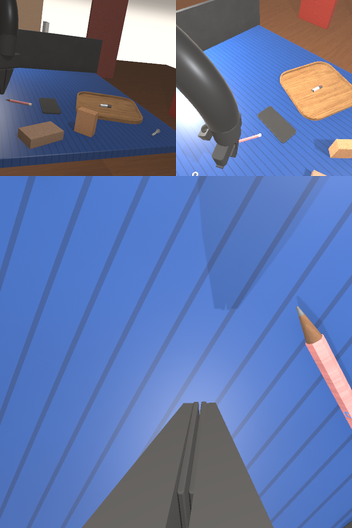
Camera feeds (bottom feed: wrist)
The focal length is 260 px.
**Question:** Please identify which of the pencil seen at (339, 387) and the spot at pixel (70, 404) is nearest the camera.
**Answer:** Comparing how far the pencil seen at (339, 387) and the spot at pixel (70, 404) are from the camera, the nearer is the pencil seen at (339, 387).

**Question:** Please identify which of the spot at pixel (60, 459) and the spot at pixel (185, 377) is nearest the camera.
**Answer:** Comparing how far the spot at pixel (60, 459) and the spot at pixel (185, 377) are from the camera, the nearer is the spot at pixel (185, 377).

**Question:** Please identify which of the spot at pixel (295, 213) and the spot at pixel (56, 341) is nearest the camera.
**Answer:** Comparing how far the spot at pixel (295, 213) and the spot at pixel (56, 341) are from the camera, the nearer is the spot at pixel (295, 213).

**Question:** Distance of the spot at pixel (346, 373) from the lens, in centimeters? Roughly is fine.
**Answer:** The estimated depth of the spot at pixel (346, 373) from the camera is 13 cm.

